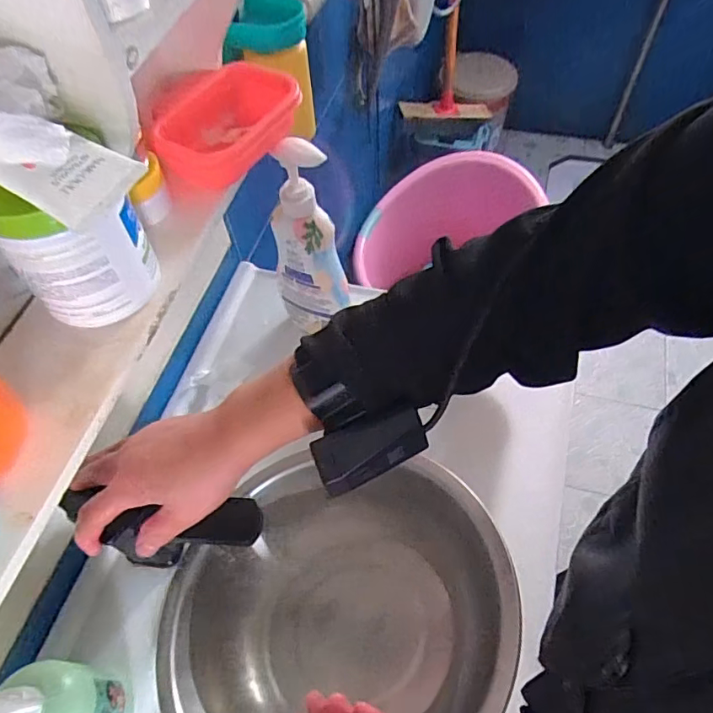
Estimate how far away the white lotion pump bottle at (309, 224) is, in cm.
57.8
